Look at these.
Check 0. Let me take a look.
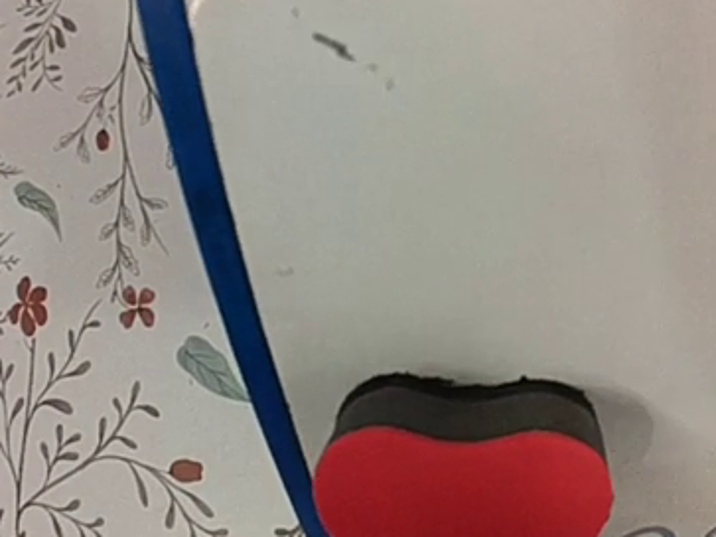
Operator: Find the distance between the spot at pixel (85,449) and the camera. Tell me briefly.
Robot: Estimated at 20.7 cm.
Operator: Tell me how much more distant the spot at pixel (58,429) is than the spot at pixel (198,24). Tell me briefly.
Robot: 14.3 cm farther.
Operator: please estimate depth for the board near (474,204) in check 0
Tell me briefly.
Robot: Somewhere near 7.5 cm.
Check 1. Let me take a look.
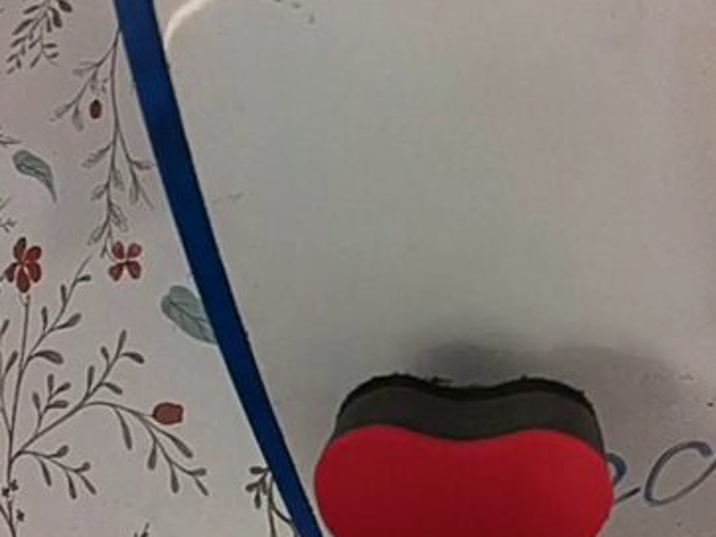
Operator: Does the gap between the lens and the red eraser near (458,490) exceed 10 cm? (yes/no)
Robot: No.
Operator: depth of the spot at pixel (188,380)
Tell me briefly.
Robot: The camera is 21.3 cm from the spot at pixel (188,380).
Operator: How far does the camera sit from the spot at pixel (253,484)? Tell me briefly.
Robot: It's roughly 20.3 cm from the lens.
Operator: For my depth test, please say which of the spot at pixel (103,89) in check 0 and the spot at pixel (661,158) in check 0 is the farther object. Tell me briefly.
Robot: It would be the spot at pixel (103,89) in check 0.
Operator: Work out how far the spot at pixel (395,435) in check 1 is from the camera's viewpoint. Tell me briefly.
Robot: It's about 8.0 cm away.
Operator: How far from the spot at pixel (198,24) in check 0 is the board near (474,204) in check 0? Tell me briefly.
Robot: Best guess: 3.7 cm.
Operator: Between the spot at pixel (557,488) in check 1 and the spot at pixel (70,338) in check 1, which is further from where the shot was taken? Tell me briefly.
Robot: Looks like the spot at pixel (70,338) in check 1.
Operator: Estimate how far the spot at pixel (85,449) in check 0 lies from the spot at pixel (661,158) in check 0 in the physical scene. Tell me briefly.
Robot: That's roughly 20.0 cm.
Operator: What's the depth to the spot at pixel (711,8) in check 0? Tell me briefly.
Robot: Roughly 5.8 cm from the viewpoint.
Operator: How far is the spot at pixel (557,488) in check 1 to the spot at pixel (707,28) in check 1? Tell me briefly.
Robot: Roughly 6.0 cm in a straight line.
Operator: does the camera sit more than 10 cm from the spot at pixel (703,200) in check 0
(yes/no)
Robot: No.
